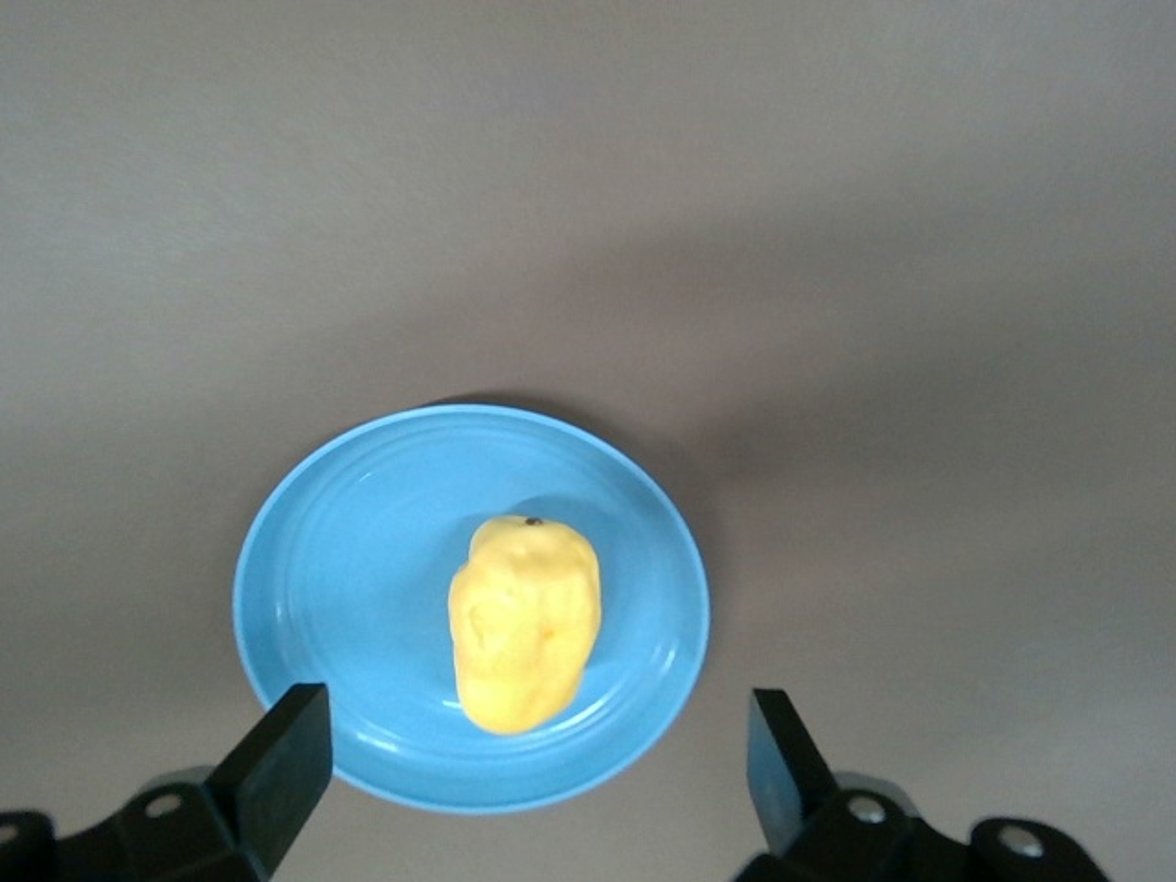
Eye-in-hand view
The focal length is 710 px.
What would you say the width of the potato @ column 528, row 621 is? No need to be exact. Reply in plain English.
=> Just about 57 millimeters.
What's the biggest dimension of the potato @ column 528, row 621? No need to be exact. Reply in plain English.
=> It's about 85 millimeters long.
What's the camera depth reading for the blue plate @ column 315, row 552? No need to be exact. Reply in plain English.
=> Roughly 301 millimeters from the viewpoint.
Guess how far the potato @ column 528, row 621 is from the lens. No need to be exact. Reply in plain English.
=> 265 millimeters.
